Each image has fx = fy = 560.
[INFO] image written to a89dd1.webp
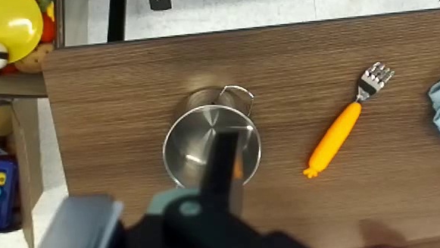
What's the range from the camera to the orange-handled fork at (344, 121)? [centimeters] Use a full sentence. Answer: From the lens, the orange-handled fork at (344, 121) is about 60.3 cm away.
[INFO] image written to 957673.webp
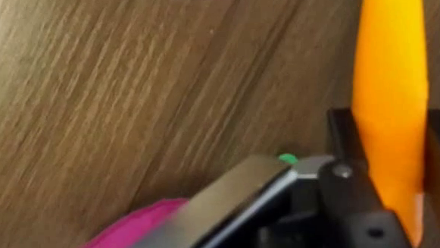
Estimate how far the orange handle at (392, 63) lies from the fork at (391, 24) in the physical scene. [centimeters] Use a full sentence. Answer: The direct distance between the fork at (391, 24) and the orange handle at (392, 63) works out to 1.1 cm.
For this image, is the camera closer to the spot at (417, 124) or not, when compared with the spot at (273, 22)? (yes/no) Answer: yes
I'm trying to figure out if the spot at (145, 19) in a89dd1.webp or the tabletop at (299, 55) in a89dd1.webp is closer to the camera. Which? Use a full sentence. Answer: Out of the spot at (145, 19) in a89dd1.webp and the tabletop at (299, 55) in a89dd1.webp, closest to the camera is the tabletop at (299, 55) in a89dd1.webp.
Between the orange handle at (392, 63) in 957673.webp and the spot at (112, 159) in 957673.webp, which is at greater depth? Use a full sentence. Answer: Comparing the orange handle at (392, 63) in 957673.webp with the spot at (112, 159) in 957673.webp, the object at greater depth is the spot at (112, 159) in 957673.webp.
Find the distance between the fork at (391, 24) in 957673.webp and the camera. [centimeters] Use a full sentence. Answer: From the lens, the fork at (391, 24) in 957673.webp is about 15.6 cm away.
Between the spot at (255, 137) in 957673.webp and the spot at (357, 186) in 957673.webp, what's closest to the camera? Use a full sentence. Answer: For the spot at (255, 137) in 957673.webp versus the spot at (357, 186) in 957673.webp, closer to the camera is the spot at (357, 186) in 957673.webp.
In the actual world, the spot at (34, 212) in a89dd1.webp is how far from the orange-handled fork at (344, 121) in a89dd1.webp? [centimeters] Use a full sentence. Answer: The estimated distance from the orange-handled fork at (344, 121) in a89dd1.webp to the spot at (34, 212) in a89dd1.webp is 106.5 cm.
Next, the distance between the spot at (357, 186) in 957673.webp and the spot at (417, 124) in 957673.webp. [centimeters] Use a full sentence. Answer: The estimated distance from the spot at (417, 124) in 957673.webp to the spot at (357, 186) in 957673.webp is 4.6 cm.
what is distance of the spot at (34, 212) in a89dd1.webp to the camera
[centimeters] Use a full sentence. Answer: Measured from the camera, the spot at (34, 212) in a89dd1.webp is 146.6 cm away.
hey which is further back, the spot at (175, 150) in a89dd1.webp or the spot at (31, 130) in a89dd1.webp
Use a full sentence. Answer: Of the spot at (175, 150) in a89dd1.webp and the spot at (31, 130) in a89dd1.webp, the one sitting further away is the spot at (31, 130) in a89dd1.webp.
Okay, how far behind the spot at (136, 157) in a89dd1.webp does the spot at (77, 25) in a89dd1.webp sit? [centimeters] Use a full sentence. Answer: Relative to the spot at (136, 157) in a89dd1.webp, the spot at (77, 25) in a89dd1.webp is further back by 62.1 cm.
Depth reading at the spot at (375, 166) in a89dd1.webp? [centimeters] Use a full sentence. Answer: Looking through the camera, the spot at (375, 166) in a89dd1.webp is about 63.6 cm away.
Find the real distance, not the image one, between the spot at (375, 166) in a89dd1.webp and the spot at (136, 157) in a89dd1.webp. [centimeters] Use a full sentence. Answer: Going straight from the spot at (375, 166) in a89dd1.webp to the spot at (136, 157) in a89dd1.webp covers 27.2 cm.
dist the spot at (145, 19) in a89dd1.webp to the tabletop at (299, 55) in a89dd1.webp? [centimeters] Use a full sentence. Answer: The estimated distance from the tabletop at (299, 55) in a89dd1.webp to the spot at (145, 19) in a89dd1.webp is 79.3 cm.
